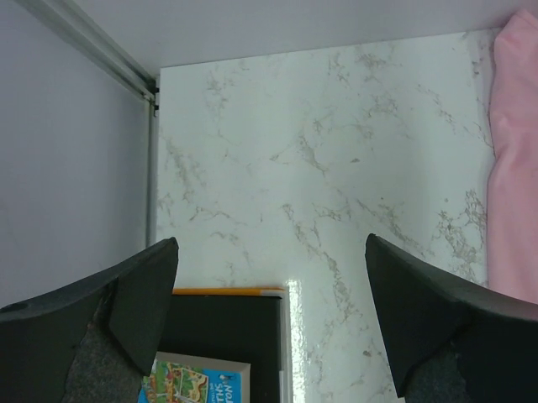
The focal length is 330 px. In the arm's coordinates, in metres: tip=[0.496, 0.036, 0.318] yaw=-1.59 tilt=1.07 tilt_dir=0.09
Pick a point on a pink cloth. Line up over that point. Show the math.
Pink cloth: at (513, 186)
Going straight down, the gripper lands at: (314, 256)
Error right in the picture ≈ 0.251 m
Error up in the picture ≈ 0.085 m
Picture right, in the arm's axes = (cos(yaw), sin(yaw)) = (cos(-1.59), sin(-1.59)) = (-0.019, -1.000)
Picture up, in the arm's axes = (-sin(yaw), cos(yaw)) = (1.000, -0.019)
Move = error right × picture right + error up × picture up = 0.251 × (-0.019, -1.000) + 0.085 × (1.000, -0.019) = (0.080, -0.253) m
Goal = tip + move = (0.496, 0.036) + (0.080, -0.253) = (0.576, -0.217) m
Distance to move = √(0.080² + (-0.253)²) = 0.265 m
Lined up before the move (within 0.02 m)? 0.265 ≥ 0.02, so no
